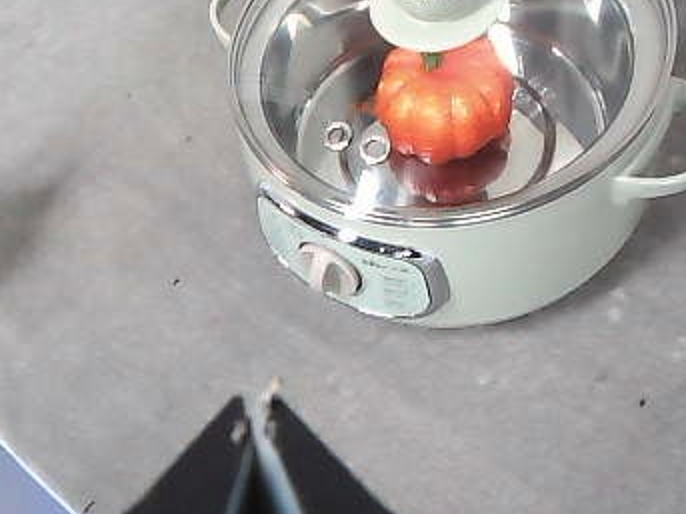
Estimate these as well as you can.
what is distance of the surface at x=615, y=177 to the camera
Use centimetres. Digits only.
46
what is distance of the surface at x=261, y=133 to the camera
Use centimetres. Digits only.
50
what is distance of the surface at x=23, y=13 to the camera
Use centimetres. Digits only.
76
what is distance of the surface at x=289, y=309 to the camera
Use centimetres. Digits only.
59
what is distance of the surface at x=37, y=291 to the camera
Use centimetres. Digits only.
62
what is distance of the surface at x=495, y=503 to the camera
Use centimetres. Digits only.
51
